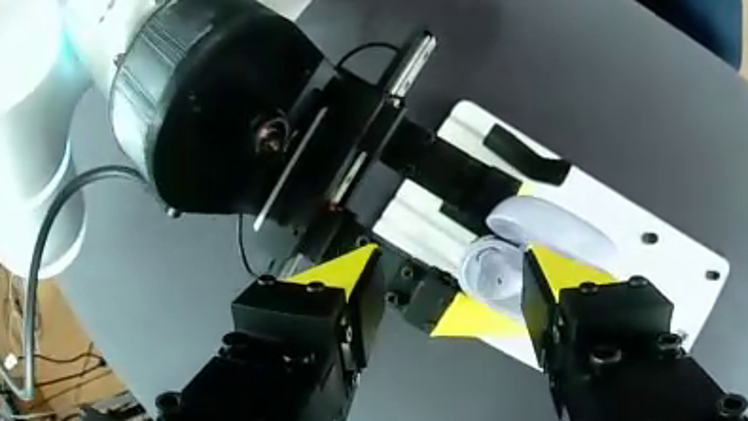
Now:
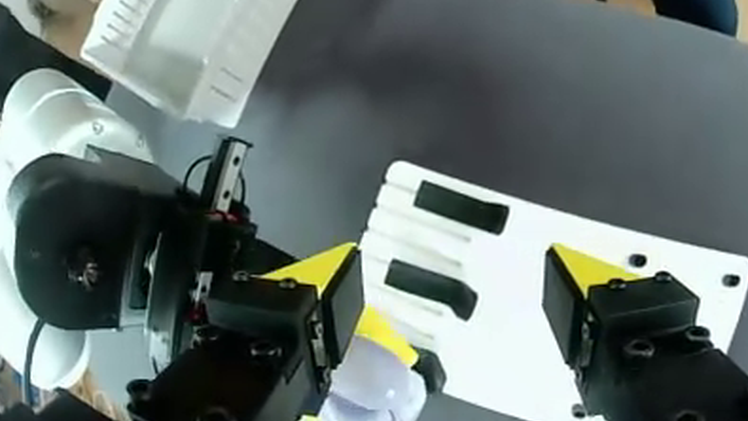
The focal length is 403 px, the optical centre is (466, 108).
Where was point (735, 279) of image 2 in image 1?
[716, 275]
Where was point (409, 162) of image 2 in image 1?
[475, 104]
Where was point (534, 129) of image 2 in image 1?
[586, 105]
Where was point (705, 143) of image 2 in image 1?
[713, 157]
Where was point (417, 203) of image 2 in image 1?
[486, 143]
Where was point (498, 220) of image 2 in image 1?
[552, 173]
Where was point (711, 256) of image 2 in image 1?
[699, 251]
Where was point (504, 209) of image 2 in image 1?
[558, 164]
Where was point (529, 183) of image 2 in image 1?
[573, 148]
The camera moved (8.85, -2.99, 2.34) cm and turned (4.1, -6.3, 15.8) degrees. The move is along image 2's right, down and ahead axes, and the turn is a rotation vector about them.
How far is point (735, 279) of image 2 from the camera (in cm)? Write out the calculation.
Same point in image 1: (716, 275)
Lens distortion: too large to triangulate
Depth ≈ 22.8 cm
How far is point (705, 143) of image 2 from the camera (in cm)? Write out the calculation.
Same point in image 1: (713, 157)
Lens distortion: too large to triangulate
Depth ≈ 27.8 cm
